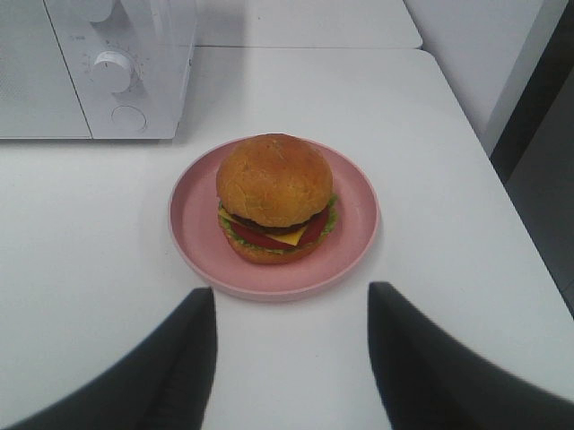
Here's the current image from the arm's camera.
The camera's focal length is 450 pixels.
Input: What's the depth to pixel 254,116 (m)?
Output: 0.581 metres.
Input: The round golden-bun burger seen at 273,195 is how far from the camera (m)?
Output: Estimated at 0.364 metres.
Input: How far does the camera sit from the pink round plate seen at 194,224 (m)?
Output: 0.440 metres or so.
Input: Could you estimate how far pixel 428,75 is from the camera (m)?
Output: 0.662 metres.
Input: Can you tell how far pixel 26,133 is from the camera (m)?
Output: I'd estimate 0.501 metres.
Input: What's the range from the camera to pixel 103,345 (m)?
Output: The depth is 0.365 metres.
